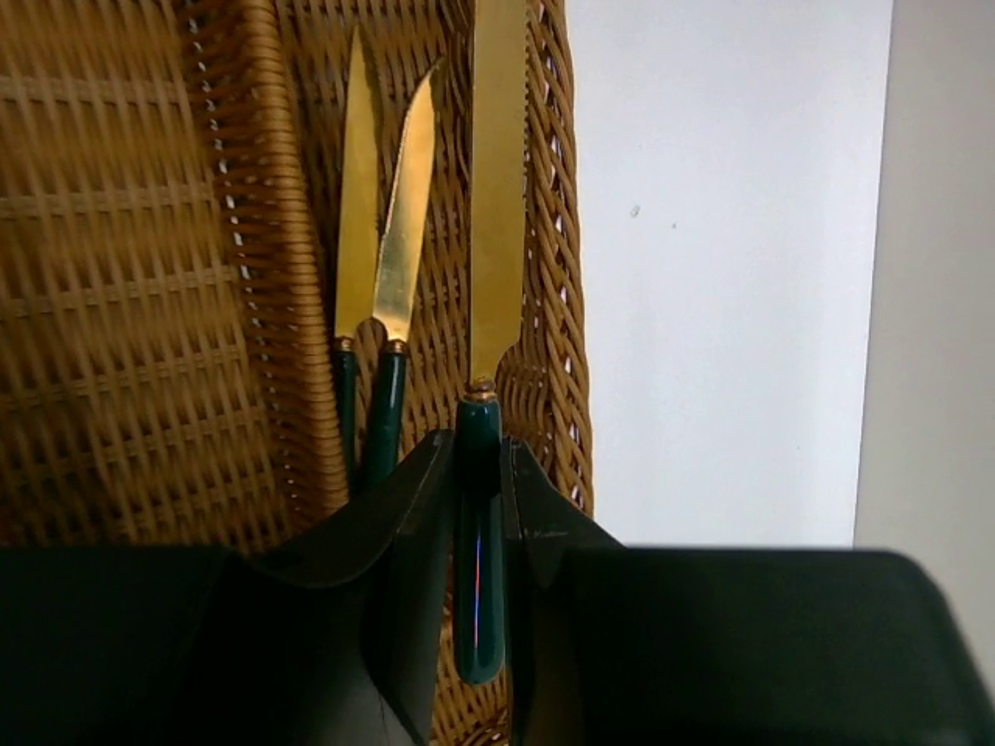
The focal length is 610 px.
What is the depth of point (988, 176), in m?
0.422
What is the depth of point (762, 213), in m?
0.389
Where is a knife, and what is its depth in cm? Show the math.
Pixel: (415, 156)
Endpoints: (377, 272), (416, 277)
Apparent span = √((416 − 377)² + (277 − 272)²) = 39 px
True span ≈ 1.6 cm
Distance = focal length × true span ÷ apparent span = 610 × 1.6 ÷ 39 = 25.0 cm
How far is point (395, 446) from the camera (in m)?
0.245
